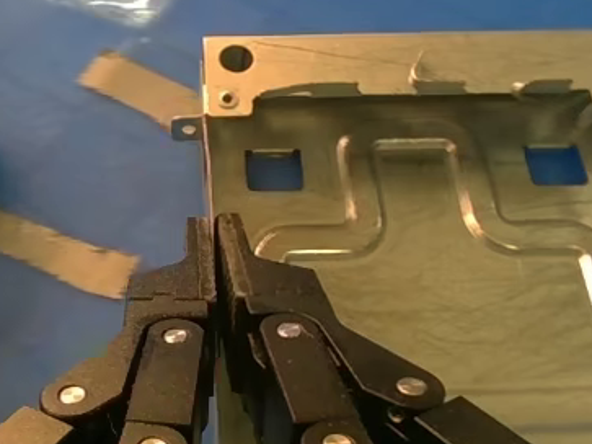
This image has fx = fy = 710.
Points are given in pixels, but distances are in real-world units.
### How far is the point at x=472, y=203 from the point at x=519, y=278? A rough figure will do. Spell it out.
Two centimetres

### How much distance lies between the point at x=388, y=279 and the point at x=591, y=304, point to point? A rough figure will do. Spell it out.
Five centimetres

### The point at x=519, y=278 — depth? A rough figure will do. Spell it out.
Nineteen centimetres

